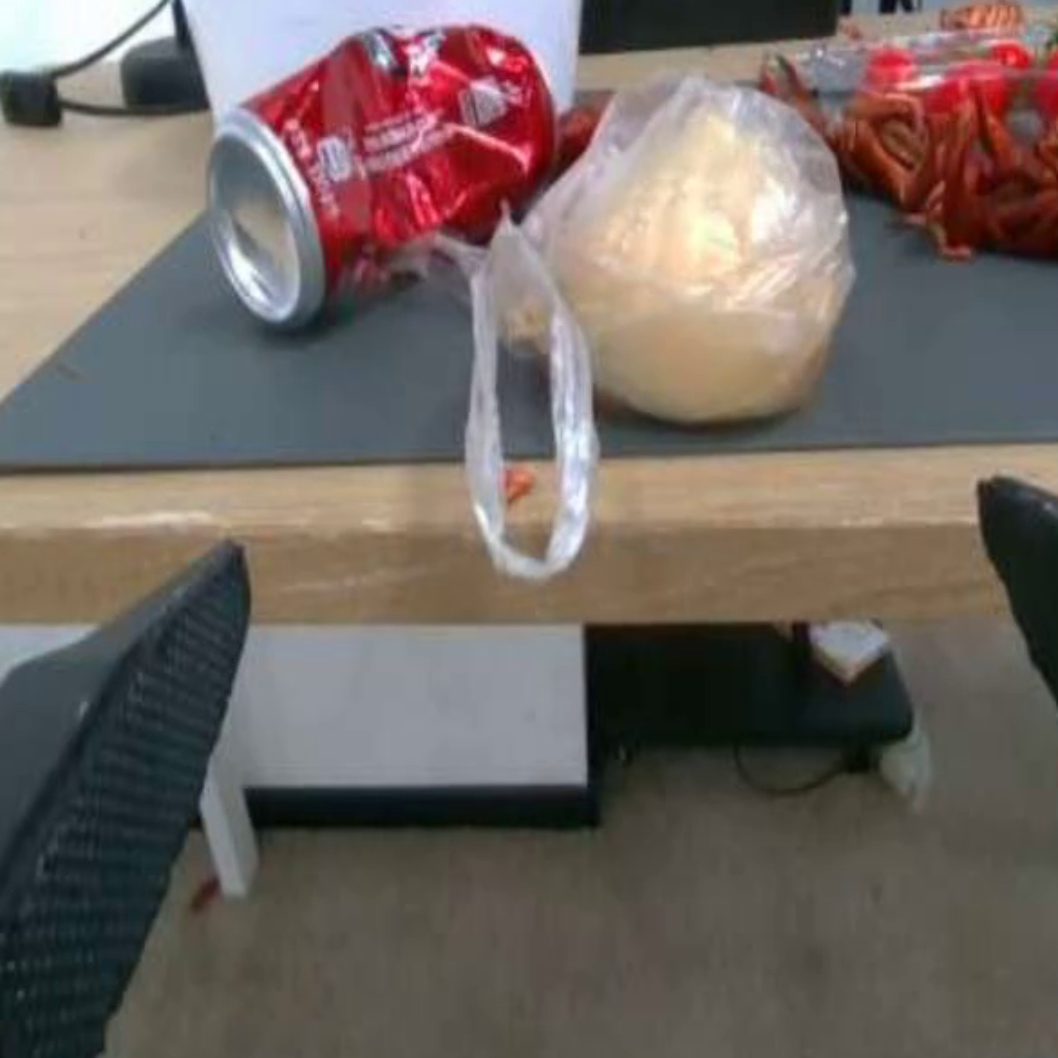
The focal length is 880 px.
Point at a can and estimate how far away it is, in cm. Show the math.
Position in the image: (400, 141)
Edges: (212, 233), (545, 78)
Size in the image = √((545 − 212)² + (233 − 78)²) = 367 px
Real size ≈ 14.3 cm
Distance from the camera = focal length × real size / size in the image = 880 × 14.3 / 367 = 34.3 cm
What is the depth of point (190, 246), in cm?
40.3
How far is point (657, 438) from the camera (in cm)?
24.6
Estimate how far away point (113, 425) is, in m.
0.275
